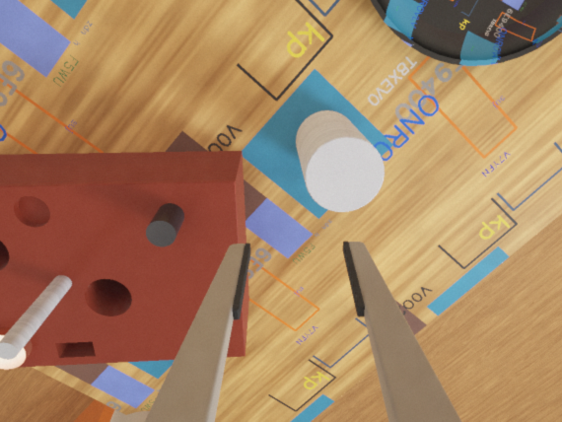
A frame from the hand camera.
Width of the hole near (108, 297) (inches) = 1.1
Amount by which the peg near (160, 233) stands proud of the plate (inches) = 0.9
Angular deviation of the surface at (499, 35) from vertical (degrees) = 63
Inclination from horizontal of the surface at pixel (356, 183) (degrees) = 0
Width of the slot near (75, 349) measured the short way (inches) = 0.5
